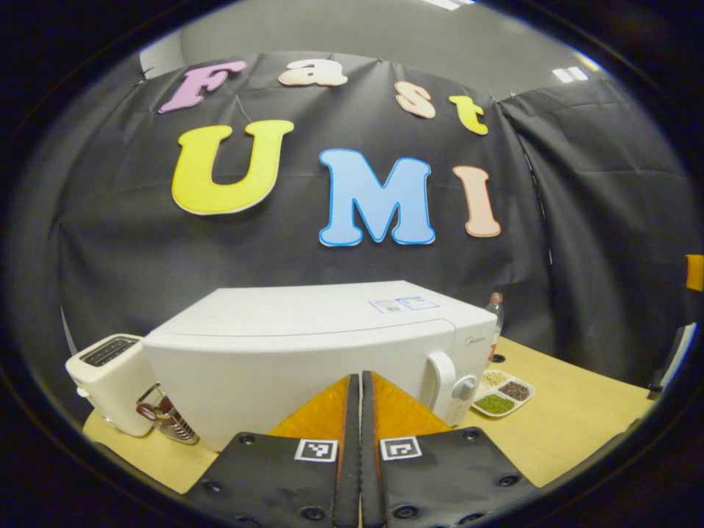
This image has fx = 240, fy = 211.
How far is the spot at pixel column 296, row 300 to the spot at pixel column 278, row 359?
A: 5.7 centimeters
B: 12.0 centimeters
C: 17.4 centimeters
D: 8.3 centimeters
C
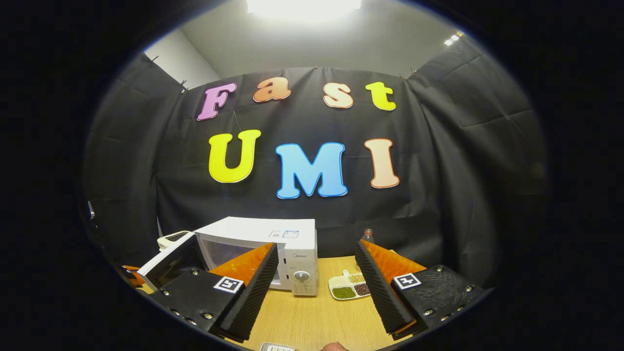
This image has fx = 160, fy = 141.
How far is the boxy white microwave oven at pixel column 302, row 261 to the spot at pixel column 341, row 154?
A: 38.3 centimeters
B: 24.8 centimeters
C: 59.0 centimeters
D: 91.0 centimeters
C
